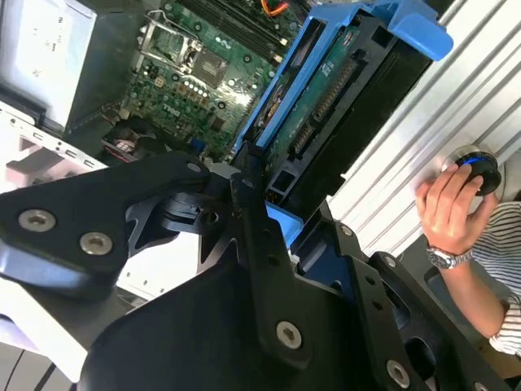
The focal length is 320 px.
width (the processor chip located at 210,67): 0.041 m
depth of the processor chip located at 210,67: 0.442 m
